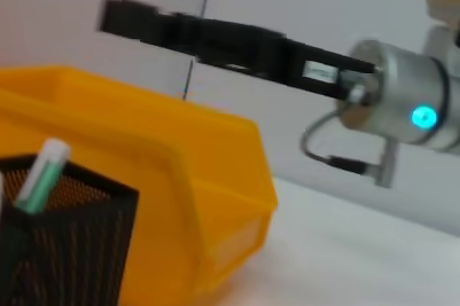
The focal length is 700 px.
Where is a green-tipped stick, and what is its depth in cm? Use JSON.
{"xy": [41, 170], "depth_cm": 36.8}
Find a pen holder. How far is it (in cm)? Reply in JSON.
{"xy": [55, 263], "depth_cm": 32.5}
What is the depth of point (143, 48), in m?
0.808
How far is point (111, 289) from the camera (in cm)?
36.6
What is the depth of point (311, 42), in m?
0.886
